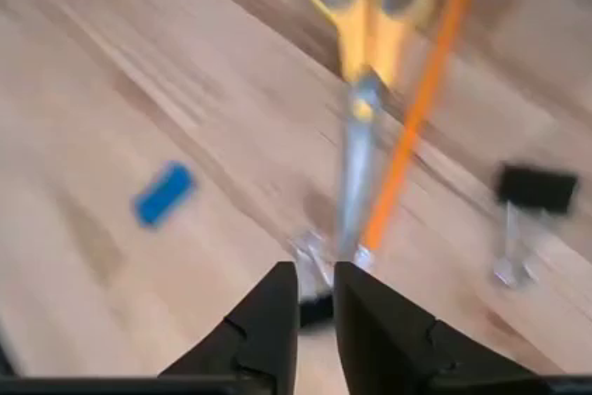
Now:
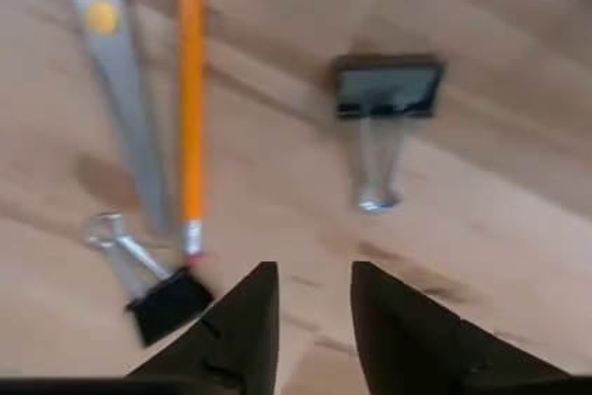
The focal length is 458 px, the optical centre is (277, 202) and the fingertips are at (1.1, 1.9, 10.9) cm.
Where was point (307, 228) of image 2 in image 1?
[448, 285]
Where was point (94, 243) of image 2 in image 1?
[294, 251]
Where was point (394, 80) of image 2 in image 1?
[538, 185]
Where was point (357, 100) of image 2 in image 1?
[507, 194]
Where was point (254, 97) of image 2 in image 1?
[438, 179]
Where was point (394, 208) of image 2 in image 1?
[523, 288]
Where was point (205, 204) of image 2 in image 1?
[380, 244]
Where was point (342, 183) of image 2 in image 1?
[485, 258]
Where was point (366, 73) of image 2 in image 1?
[518, 176]
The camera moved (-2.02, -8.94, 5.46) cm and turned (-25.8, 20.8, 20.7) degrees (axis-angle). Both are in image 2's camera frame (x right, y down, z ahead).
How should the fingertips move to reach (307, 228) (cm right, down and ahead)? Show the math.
Same point in image 1: (448, 285)
Lens distortion: small
With the camera's turn undone = (448, 285) rotated by (25.8, -20.8, -20.7) degrees = (259, 43)
Disparity in y = 43 − 228 = -185 px
Pixels from centre = 43 − 202 = -159 px
Depth = (focal length × move down − pixels from centre × move ahead) ÷ disparity = (458 × (-8.94) − (-159) × 5.46) ÷ (-185) = (-4094.52 − (-868.14)) ÷ (-185) = -3226.38 ÷ (-185) = 17.4 cm
Right of the camera = (x − centre x) × depth ÷ focal length = (307 − 277) × 17.4 ÷ 458 = 1.1 cm
Down from the camera = (y − centre y) × depth ÷ focal length = (228 − 202) × 17.4 ÷ 458 = 1.0 cm
From the fingertips = (right, down, depth) − fingertips = (1.1, 1.0, 17.4) − (1.1, 1.9, 10.9) = (0.0, -0.9, 6.5) cm
Would closing now pinch that exact spot? no
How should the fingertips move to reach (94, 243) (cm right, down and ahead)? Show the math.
Same point in image 1: (294, 251)
Lens distortion: small
With the camera's turn undone = (294, 251) rotated by (25.8, -20.8, -20.7) degrees = (97, 60)
Disparity in y = 60 − 243 = -183 px
Pixels from centre = 60 − 202 = -142 px
Depth = (focal length × move down − pixels from centre × move ahead) ÷ disparity = (458 × (-8.94) − (-142) × 5.46) ÷ (-183) = (-4094.52 − (-775.32)) ÷ (-183) = -3319.2 ÷ (-183) = 18.1 cm
Right of the camera = (x − centre x) × depth ÷ focal length = (94 − 277) × 18.1 ÷ 458 = -7.2 cm
Down from the camera = (y − centre y) × depth ÷ focal length = (243 − 202) × 18.1 ÷ 458 = 1.6 cm
From the fingertips = (right, down, depth) − fingertips = (-7.2, 1.6, 18.1) − (1.1, 1.9, 10.9) = (-8.3, -0.3, 7.2) cm
Would closing now pinch that exact spot? no
